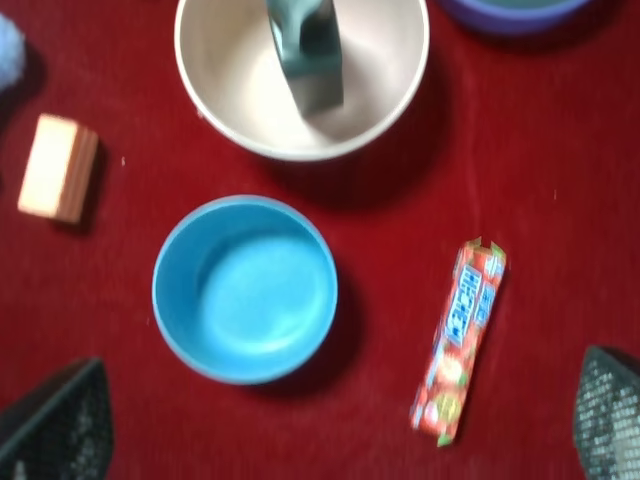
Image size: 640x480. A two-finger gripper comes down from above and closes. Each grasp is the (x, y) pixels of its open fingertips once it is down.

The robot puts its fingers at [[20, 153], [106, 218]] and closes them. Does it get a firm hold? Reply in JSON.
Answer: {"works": true}

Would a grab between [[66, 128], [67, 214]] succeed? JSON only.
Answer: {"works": false, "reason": "too_narrow"}

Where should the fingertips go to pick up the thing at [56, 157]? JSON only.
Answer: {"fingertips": [[25, 165], [109, 177]]}

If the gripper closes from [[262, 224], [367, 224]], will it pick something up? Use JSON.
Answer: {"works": false, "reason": "slips"}

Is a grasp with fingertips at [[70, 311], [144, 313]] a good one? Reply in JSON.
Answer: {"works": false, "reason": "misses"}

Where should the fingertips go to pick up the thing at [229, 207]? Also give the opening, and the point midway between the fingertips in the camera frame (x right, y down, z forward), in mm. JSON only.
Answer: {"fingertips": [[274, 295], [274, 399]], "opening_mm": 67, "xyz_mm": [-31, 70, 398]}

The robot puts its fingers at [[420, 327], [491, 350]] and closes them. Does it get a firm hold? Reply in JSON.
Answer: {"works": true}

